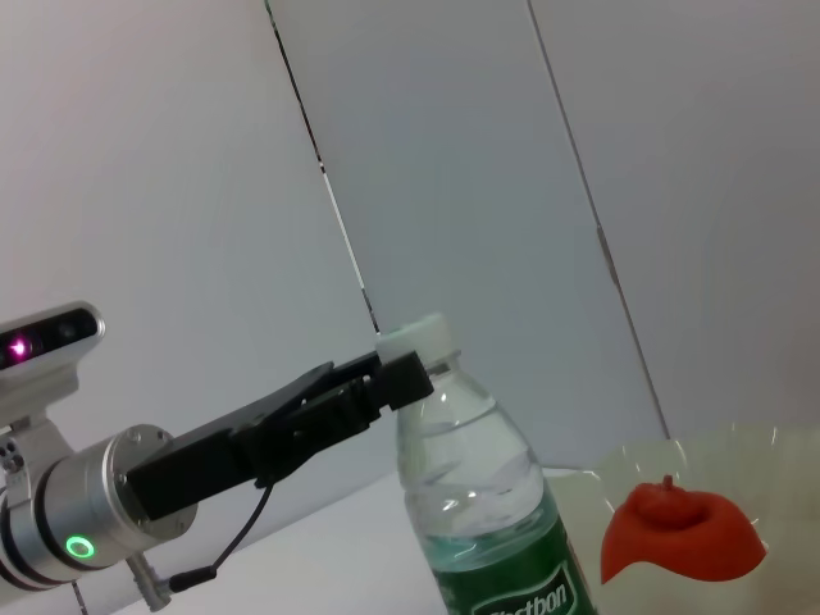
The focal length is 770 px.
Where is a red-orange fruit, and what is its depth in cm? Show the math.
Pixel: (673, 531)
Opposite edges: (606, 530), (754, 528)
Size in the image = √((754 − 606)² + (530 − 528)²) = 148 px
True size ≈ 7.7 cm
Distance from the camera = focal length × true size ÷ size in the image = 770 × 7.7 ÷ 148 = 40.1 cm
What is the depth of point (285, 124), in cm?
94.0
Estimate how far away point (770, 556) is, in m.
0.39
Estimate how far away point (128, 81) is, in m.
0.85
